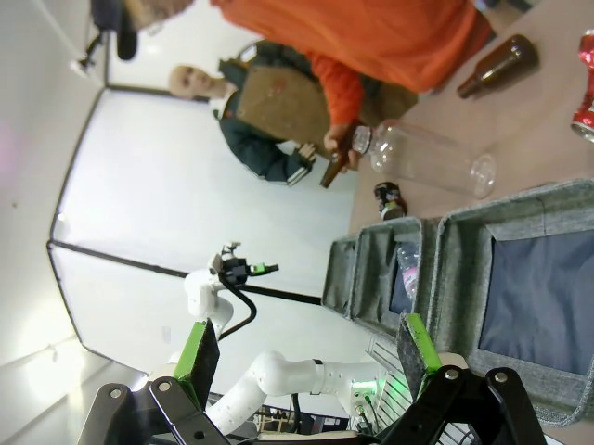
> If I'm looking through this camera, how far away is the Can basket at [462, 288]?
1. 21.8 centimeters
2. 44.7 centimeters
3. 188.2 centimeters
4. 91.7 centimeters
2
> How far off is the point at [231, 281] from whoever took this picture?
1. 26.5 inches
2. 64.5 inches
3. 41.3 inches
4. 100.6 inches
3
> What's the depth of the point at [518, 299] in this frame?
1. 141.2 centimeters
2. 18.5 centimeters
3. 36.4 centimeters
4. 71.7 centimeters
3
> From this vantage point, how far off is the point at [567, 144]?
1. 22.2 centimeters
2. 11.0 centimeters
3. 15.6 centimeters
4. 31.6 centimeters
4
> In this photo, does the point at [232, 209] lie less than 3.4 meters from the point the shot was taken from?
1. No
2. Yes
2
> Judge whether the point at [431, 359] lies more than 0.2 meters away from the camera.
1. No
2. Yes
1
